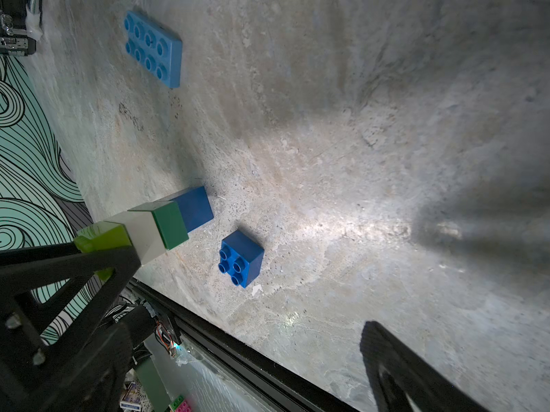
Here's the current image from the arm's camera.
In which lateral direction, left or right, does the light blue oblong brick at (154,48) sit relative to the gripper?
Left.
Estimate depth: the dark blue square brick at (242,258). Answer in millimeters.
Approximately 183 mm.
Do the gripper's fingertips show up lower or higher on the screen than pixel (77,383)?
Higher.
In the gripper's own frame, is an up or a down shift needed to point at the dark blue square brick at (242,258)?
Down.
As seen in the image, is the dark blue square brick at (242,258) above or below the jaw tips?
Above.
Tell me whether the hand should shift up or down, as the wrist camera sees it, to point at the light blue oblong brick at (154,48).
Up.
